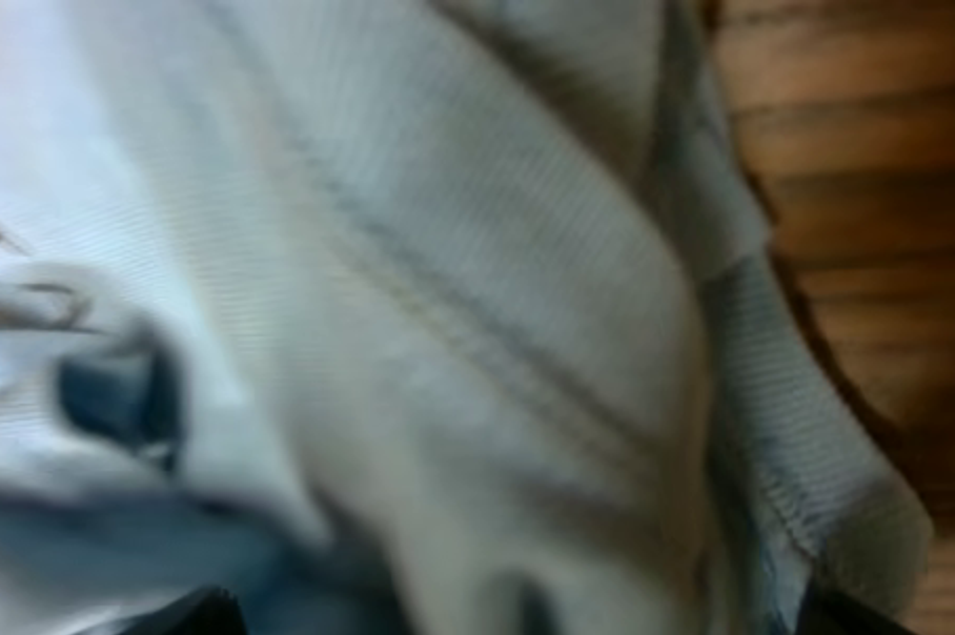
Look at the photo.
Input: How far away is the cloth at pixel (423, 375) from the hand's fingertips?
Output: around 55 mm
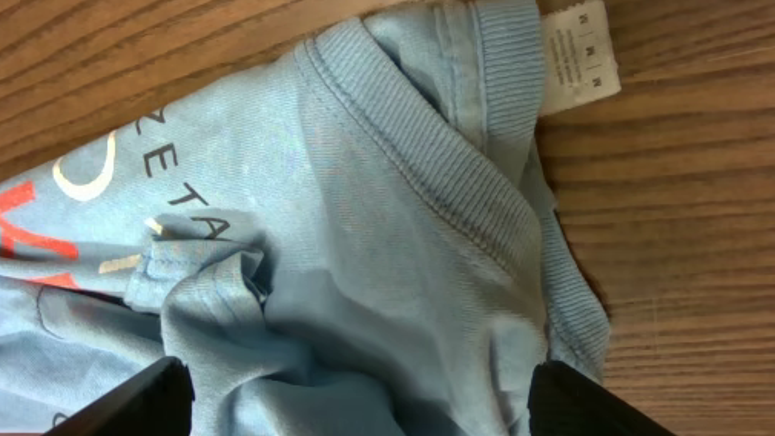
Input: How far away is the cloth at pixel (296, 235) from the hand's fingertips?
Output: around 76 mm
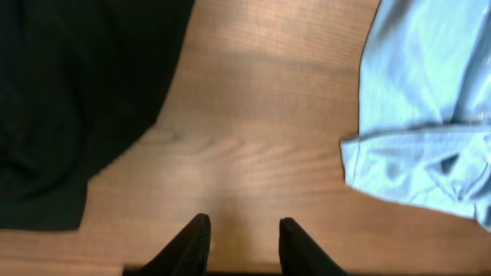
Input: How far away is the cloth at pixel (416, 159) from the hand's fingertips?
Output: around 278 mm
